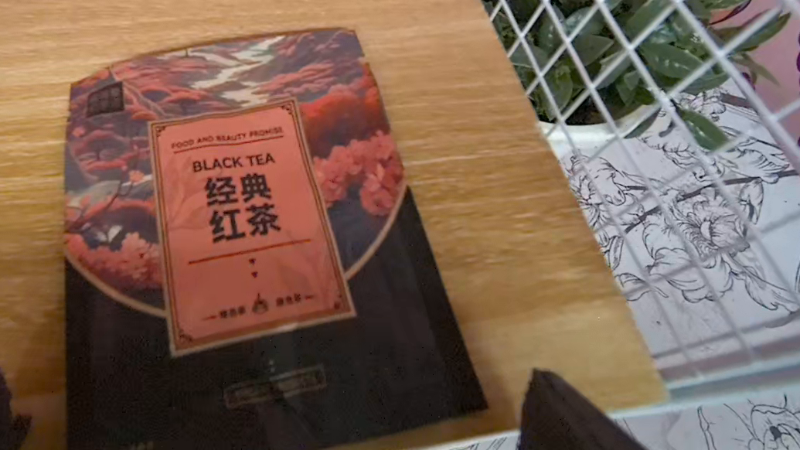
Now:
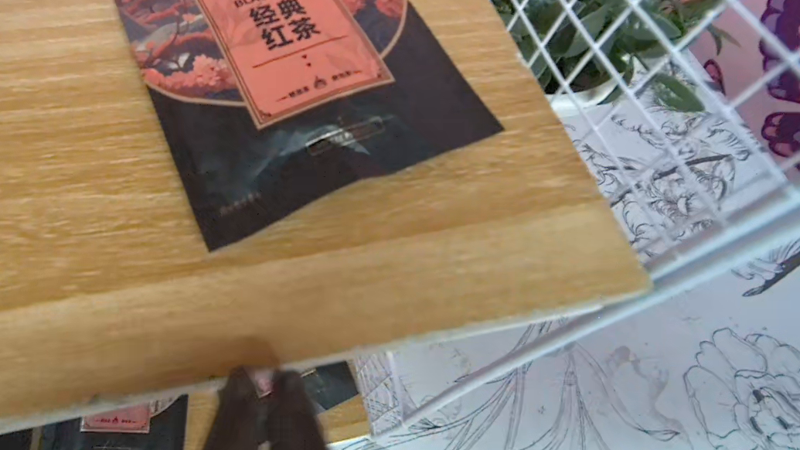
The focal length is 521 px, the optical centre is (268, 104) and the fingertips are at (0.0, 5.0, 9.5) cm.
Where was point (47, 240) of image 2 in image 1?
[39, 325]
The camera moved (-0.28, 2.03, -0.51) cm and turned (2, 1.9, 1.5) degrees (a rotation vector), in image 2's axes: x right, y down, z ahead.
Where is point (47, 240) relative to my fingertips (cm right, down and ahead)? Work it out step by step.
Same point in image 1: (39, 325)
Lens distortion: small
Corrected for the turn = (39, 325) rotated by (-2, -1.9, -1.5) degrees = (21, 357)
Shift in y = 357 − 240 = 117 px
Pixels from centre = 357 − 104 = 253 px
Depth = (focal length × move down − pixels from centre × move ahead) / shift = (521 × 2.03 − 253 × (-0.51)) / 117 = (1057.63 − (-129.03)) / 117 = 1186.66 / 117 = 10.1 cm
Right of the camera ≈ -4.3 cm
Down from the camera ≈ 2.5 cm
From the fingertips = (right, down, depth) − fingertips = (-4.3, 2.5, 10.1) − (0.0, 5.0, 9.5) = (-4.3, -2.5, 0.6) cm
Would the fingertips close on that exact spot? no
